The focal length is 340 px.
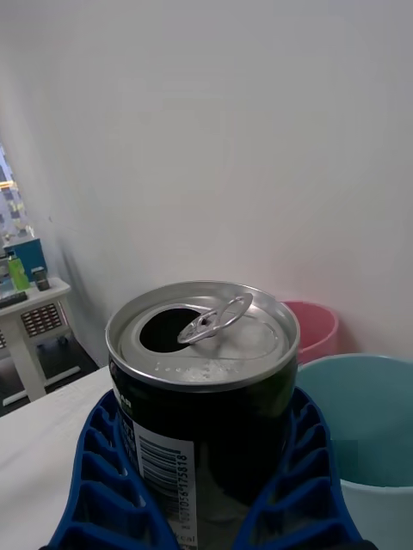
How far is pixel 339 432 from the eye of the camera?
0.373m

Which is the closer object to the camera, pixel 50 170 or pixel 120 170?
pixel 120 170

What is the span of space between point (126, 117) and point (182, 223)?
301 millimetres

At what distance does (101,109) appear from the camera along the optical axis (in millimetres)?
901

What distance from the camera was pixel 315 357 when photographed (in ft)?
1.281

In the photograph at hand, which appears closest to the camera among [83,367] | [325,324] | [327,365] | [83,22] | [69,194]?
[327,365]

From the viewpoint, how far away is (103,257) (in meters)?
1.317

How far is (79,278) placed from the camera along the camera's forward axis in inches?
68.93

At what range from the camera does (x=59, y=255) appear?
194.8 cm

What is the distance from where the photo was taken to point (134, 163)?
0.845 m

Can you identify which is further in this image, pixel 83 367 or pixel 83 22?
pixel 83 367

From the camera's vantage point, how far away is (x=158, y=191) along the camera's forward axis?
2.576 feet

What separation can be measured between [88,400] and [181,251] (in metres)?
0.425

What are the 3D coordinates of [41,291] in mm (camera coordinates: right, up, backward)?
(-806, -71, -1685)

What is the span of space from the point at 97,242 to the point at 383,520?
4.110 feet

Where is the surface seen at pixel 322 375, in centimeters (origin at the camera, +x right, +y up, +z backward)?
(12.7, -10.4, -35.8)

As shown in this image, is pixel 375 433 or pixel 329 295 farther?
pixel 329 295

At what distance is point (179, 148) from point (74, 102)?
593mm

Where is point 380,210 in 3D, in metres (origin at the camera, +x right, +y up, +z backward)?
(0.199, 0.075, -0.376)

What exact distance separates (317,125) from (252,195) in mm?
155

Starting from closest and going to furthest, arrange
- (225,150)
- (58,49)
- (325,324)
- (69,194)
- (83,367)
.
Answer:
(325,324), (225,150), (58,49), (69,194), (83,367)

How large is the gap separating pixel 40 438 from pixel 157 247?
1.685 ft

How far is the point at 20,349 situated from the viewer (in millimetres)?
1848
